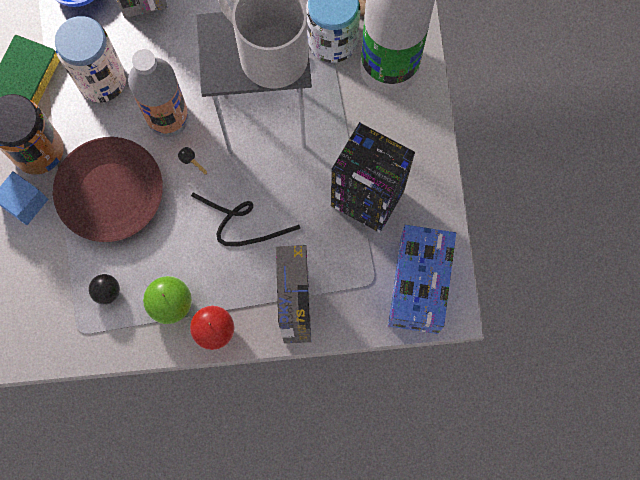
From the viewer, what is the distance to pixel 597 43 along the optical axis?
2.478 m

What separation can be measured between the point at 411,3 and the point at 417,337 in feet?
1.505

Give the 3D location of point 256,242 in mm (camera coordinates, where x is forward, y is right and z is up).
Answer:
(1397, -91, -4)

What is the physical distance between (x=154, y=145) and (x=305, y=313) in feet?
1.323

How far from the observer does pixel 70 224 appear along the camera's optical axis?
138.7 cm

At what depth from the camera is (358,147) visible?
1.248 m

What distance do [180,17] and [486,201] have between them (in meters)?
1.113

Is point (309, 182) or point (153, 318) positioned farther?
point (309, 182)

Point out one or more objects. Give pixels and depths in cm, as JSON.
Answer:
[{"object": "box", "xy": [370, 177], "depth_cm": 123.9}]

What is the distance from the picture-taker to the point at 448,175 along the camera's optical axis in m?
1.427

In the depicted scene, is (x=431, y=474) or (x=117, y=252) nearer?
(x=117, y=252)

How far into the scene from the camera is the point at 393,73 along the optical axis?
1.383 m

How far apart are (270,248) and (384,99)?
0.929 feet

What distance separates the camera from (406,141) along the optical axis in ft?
4.724

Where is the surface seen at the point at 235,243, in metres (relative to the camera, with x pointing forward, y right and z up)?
(1.394, -0.121, -0.005)

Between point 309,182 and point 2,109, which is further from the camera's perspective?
point 309,182

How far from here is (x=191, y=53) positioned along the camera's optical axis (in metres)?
1.472

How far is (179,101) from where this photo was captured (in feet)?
4.470
